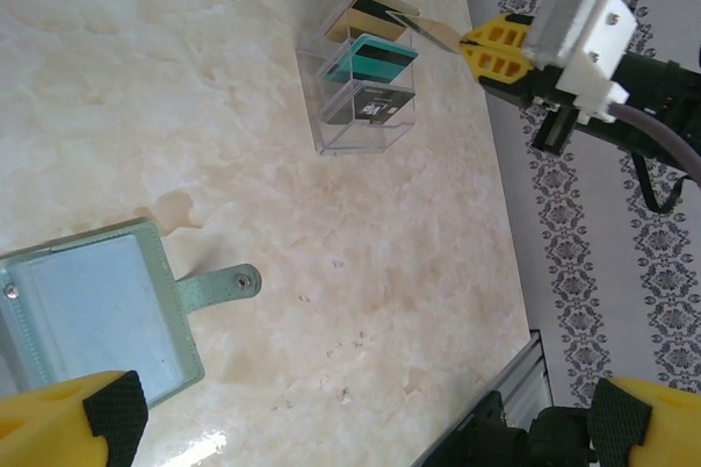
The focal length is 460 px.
Centering the claw on the gold credit card at 367,14 means moving it 0.0 centimeters left and 6.7 centimeters up.
Looking down the gripper's axis, the fingertips are behind the gold credit card at 367,14 by 36.0 centimeters.
